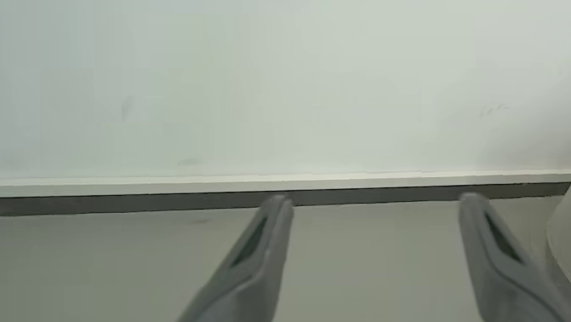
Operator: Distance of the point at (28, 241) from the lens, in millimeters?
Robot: 702
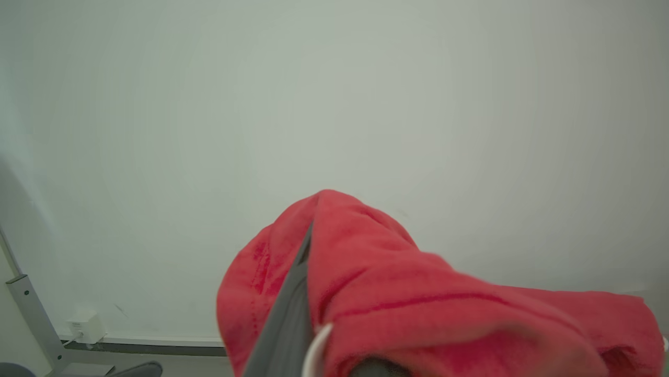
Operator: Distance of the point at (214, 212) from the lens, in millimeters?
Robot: 664
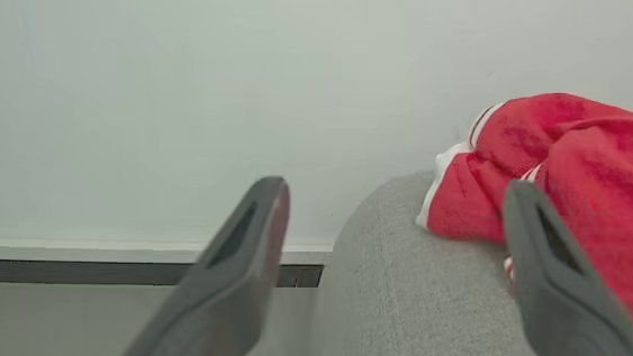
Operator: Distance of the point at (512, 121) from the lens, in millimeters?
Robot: 361
